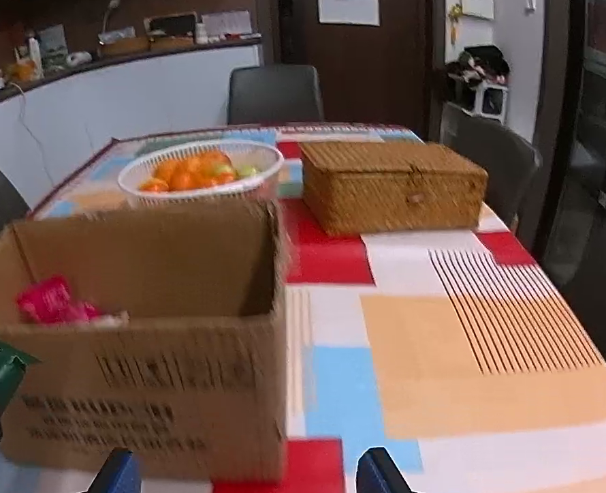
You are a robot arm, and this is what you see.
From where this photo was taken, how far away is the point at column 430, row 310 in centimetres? approximately 43.2 centimetres
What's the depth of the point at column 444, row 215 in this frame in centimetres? approximately 58.5 centimetres
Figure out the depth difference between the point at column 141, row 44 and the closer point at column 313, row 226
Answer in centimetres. approximately 123.5 centimetres
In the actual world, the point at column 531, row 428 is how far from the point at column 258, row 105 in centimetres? approximately 157.6 centimetres
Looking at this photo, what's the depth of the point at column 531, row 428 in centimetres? approximately 29.6 centimetres
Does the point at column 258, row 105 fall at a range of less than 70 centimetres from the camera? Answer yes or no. no
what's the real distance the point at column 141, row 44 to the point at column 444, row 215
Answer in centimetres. approximately 185.9 centimetres
